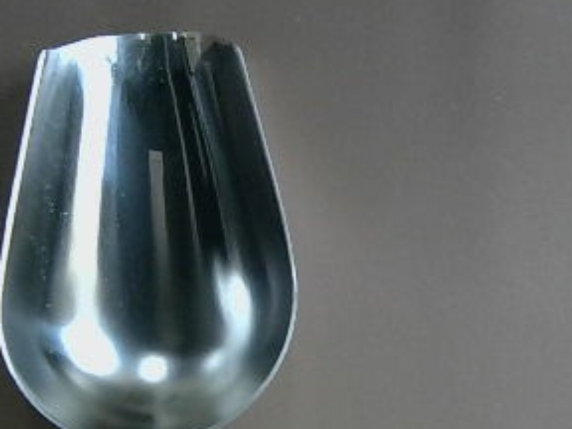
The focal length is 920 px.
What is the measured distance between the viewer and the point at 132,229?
1.051ft

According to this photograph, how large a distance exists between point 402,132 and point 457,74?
0.03m

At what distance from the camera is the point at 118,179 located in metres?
0.32

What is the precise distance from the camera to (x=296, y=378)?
1.093 ft

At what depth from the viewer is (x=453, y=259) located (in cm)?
33.4

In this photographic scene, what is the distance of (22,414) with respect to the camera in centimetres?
33.6

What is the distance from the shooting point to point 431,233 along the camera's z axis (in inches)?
13.20

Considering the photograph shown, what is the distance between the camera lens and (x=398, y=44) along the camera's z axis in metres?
0.34

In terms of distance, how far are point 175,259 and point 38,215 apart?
4.8 cm

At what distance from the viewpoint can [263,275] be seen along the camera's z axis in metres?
0.31

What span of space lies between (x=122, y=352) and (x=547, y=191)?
0.16m

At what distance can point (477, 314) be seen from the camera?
1.092 ft

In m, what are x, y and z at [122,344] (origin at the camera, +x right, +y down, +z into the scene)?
(-0.055, 0.044, 0.310)

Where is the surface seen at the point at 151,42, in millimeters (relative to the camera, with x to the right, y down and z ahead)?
(-47, -60, 332)

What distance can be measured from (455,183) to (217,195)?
0.287 ft

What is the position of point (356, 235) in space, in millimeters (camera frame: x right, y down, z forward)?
(26, 8, 336)

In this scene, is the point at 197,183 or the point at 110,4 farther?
the point at 110,4

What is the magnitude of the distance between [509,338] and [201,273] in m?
0.12

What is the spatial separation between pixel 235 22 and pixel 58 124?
7.4 cm
